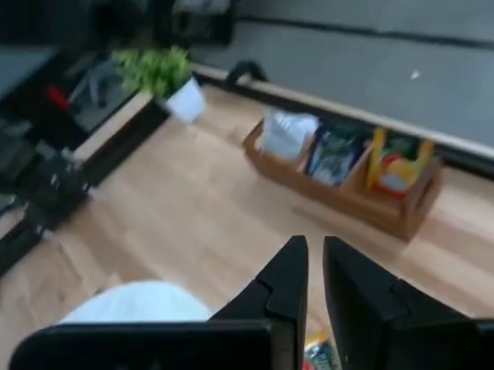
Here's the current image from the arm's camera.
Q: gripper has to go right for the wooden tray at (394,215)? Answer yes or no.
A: Yes.
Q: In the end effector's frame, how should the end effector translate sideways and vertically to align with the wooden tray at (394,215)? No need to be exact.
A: Right by 4 in, down by 3 in.
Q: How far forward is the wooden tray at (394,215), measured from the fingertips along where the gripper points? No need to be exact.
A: 8 in.
